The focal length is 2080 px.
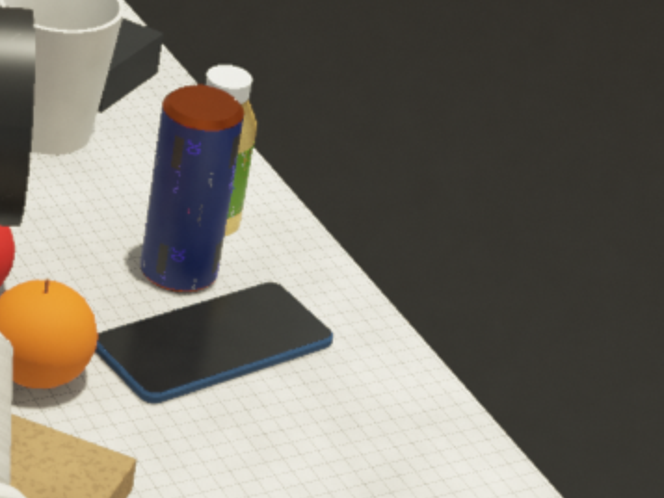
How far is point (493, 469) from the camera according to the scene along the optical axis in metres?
1.278

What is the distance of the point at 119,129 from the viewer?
5.045 ft

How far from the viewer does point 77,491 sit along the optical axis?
1160 mm

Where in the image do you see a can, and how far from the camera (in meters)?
(190, 188), 1.327 meters

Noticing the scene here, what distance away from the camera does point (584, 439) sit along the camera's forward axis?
271.5 cm

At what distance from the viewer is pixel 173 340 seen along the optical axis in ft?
4.326

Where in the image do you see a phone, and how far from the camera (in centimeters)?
[212,342], 132.4 centimeters

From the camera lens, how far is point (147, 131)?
1.542 meters

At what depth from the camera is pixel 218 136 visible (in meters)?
1.309

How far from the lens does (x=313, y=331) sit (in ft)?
4.434

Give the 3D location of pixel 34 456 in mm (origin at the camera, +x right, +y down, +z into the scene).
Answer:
(-169, 118, 1179)
